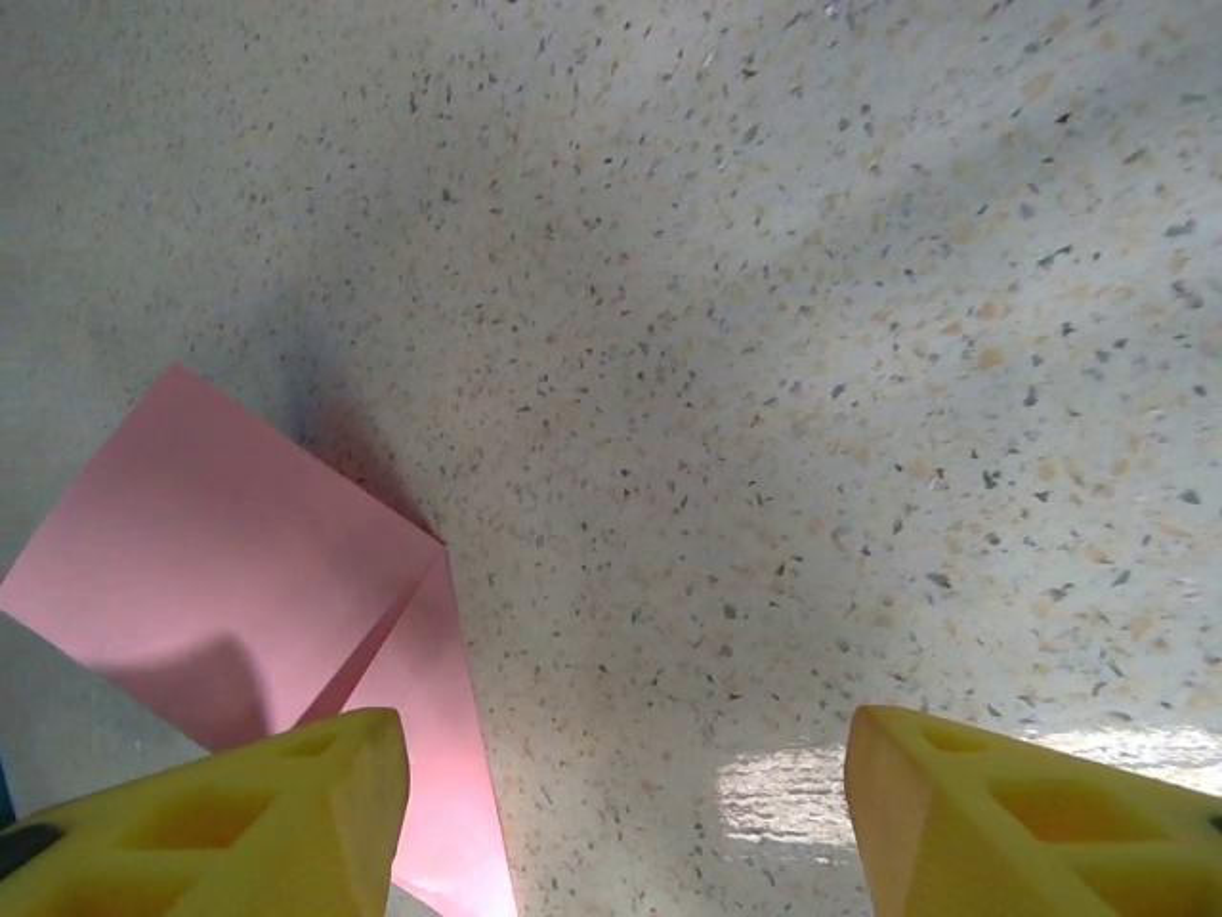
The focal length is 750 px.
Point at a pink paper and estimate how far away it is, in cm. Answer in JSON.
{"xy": [210, 568], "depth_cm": 20.6}
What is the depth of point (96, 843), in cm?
6.2
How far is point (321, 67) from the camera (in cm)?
24.9
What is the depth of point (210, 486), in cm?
20.6
